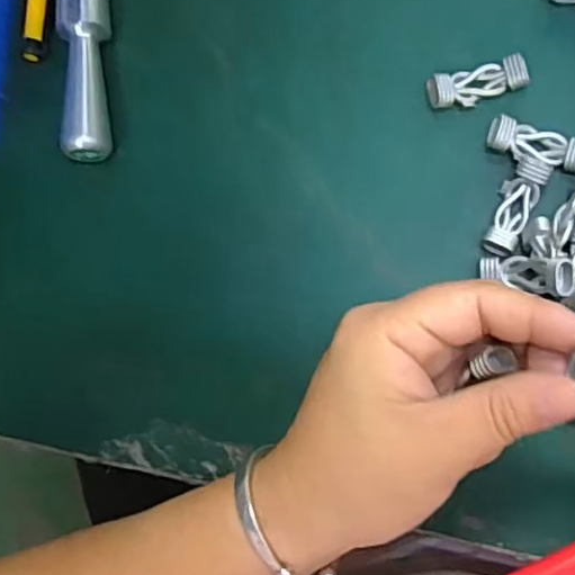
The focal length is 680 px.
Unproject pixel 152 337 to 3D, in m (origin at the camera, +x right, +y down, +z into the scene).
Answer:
(-0.065, 0.025, 0.349)

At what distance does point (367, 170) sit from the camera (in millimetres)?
325

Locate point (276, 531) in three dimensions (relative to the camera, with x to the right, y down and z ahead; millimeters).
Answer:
(-3, 82, 227)

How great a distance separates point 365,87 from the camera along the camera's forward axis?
0.33 meters

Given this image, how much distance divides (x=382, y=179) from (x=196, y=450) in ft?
0.51

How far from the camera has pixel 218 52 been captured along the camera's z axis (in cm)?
35.1

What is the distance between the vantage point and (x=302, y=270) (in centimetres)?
32.8

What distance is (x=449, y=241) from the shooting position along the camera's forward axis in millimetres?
307

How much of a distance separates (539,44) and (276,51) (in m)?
0.13

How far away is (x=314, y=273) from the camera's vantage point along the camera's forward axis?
1.068ft

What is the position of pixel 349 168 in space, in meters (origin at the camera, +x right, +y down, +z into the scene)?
(0.031, -0.057, 0.329)

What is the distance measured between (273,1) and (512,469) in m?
0.25

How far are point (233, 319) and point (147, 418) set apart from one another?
2.46 inches

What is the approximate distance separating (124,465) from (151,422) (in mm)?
28

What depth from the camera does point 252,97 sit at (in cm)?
34.7

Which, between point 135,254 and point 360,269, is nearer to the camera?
point 360,269

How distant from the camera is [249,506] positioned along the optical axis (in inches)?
9.17

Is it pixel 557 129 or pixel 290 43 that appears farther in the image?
pixel 290 43

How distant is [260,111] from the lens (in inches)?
13.61

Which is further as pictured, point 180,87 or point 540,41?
point 180,87

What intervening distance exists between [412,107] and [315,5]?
0.231 feet
